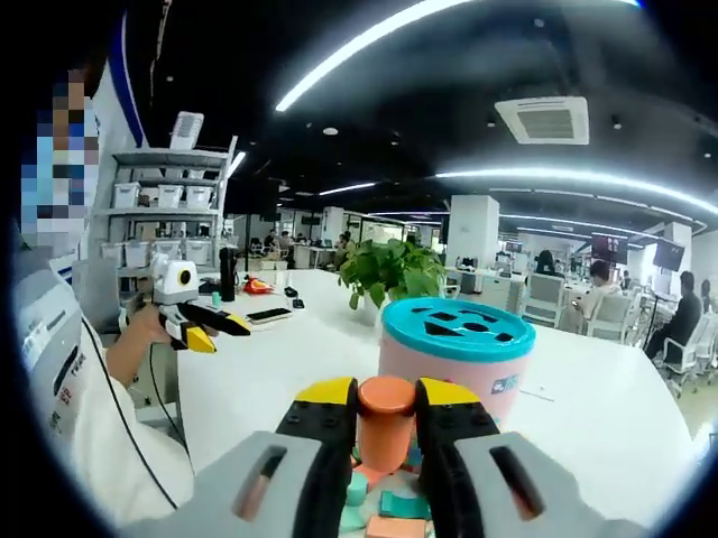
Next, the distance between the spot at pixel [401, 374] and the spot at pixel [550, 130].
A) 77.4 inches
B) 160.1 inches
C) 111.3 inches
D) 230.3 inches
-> C)
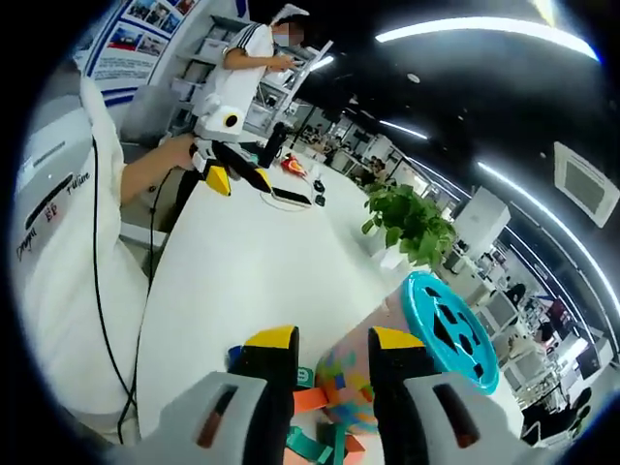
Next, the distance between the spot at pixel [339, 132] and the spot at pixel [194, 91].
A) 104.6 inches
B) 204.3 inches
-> B)
